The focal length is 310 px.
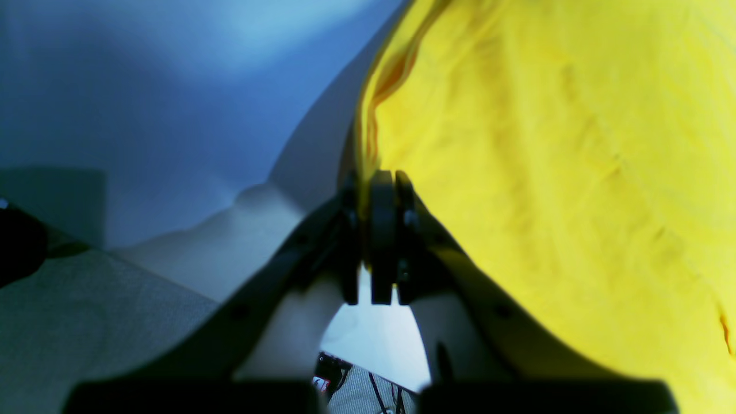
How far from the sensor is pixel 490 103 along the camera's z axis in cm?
14.2

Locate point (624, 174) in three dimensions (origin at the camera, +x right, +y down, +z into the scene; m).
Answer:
(0.141, -0.020, 0.174)

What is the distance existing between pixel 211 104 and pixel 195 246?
5.6cm

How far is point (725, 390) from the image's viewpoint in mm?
228

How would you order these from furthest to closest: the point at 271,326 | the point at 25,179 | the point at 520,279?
the point at 520,279 > the point at 25,179 > the point at 271,326

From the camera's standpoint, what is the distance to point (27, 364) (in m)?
0.60

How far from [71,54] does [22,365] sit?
84.5 centimetres

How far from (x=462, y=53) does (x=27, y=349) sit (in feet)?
3.03

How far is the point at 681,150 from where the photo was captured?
18.9cm

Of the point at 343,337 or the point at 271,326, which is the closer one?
the point at 271,326

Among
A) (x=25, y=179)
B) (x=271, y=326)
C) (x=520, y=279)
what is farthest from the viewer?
(x=520, y=279)

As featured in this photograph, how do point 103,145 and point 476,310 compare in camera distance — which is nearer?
point 476,310

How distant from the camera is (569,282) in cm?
17.5

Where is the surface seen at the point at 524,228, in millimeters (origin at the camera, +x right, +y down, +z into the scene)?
(77, 9, 160)

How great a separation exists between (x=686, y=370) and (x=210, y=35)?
34.8cm

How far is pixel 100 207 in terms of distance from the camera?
11.5cm

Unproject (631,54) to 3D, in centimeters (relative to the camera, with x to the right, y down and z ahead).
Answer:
(14.4, -8.7, 17.2)

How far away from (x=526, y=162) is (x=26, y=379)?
956 mm

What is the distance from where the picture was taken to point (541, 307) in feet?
0.57

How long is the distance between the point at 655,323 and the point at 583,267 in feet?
0.26

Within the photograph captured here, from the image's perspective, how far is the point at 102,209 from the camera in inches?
4.52

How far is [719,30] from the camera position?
18.7 centimetres

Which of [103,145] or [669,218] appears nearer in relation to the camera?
[103,145]
